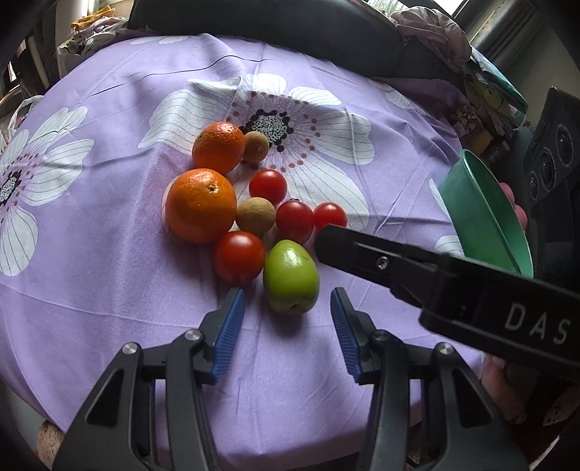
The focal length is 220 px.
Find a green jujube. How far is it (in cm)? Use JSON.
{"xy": [291, 276], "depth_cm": 11.7}
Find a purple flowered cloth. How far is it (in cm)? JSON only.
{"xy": [109, 254], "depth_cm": 9.4}
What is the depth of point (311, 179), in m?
0.193
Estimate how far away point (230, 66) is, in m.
0.221
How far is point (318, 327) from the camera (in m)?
0.132
